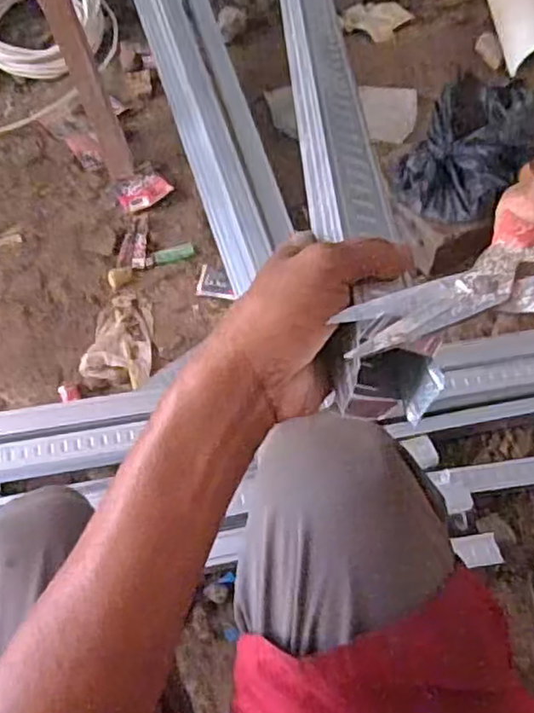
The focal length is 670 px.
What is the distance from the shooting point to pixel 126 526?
0.277 meters

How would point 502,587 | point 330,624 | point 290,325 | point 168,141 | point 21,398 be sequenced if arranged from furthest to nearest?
point 168,141
point 21,398
point 502,587
point 330,624
point 290,325

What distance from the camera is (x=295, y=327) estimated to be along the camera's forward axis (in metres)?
0.284

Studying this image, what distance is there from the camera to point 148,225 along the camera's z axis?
3.679 feet

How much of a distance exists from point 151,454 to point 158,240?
0.871 meters

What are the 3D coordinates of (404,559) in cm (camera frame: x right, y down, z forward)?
(8.1, 12.1, 39.3)

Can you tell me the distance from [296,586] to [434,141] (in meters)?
0.821

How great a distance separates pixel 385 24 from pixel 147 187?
2.081 ft

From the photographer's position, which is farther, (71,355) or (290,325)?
(71,355)

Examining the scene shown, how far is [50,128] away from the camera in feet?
4.215

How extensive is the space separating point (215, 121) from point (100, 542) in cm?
91.4

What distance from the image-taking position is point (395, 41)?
139.3cm

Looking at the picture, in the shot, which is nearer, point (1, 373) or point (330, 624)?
point (330, 624)

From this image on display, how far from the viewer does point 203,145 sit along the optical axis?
3.523 feet

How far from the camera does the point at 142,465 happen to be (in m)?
0.280

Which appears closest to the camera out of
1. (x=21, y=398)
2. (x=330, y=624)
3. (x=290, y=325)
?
(x=290, y=325)

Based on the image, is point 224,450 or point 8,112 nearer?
point 224,450

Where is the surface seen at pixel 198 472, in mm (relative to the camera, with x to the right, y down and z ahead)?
(-30, 50, 285)

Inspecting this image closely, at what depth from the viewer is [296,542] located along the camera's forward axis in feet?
1.264

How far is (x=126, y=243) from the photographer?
1.104 meters

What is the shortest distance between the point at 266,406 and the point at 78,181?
103.6 centimetres

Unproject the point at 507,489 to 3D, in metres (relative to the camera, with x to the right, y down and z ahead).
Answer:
(0.280, 0.156, 0.786)

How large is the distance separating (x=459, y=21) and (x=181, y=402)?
137.7cm
